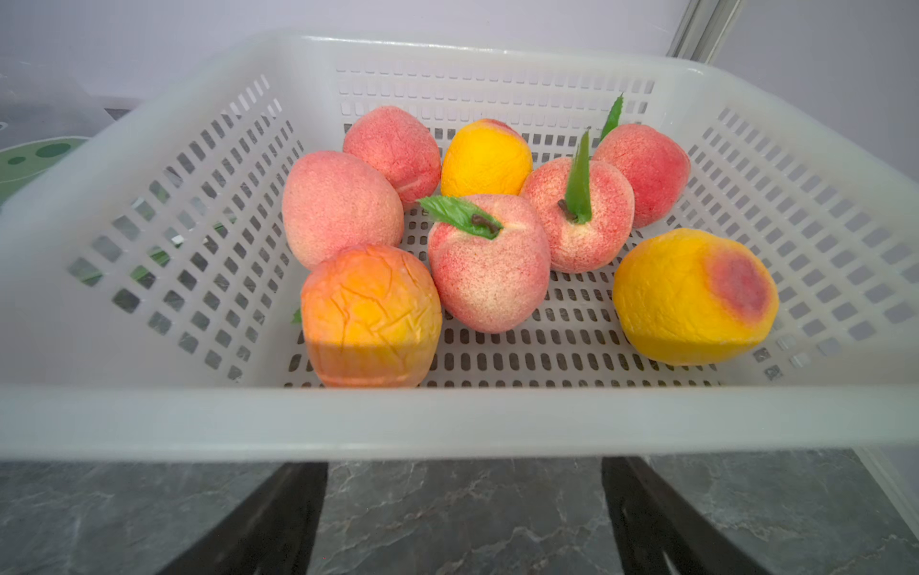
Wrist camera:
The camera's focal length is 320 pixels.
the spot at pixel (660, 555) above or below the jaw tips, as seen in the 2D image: below
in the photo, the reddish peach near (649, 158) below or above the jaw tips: above
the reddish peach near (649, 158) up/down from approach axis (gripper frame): up 5.9 cm
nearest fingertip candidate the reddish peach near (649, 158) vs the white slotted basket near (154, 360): white slotted basket
